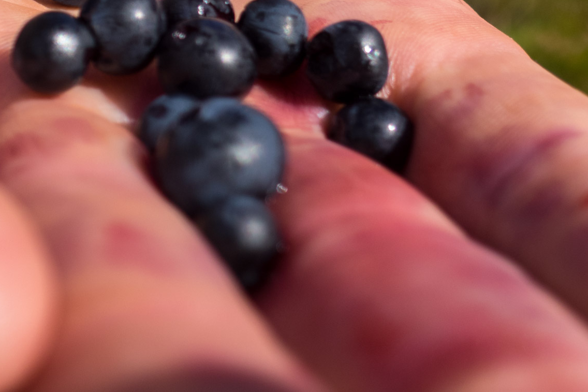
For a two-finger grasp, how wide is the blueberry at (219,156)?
~1 cm
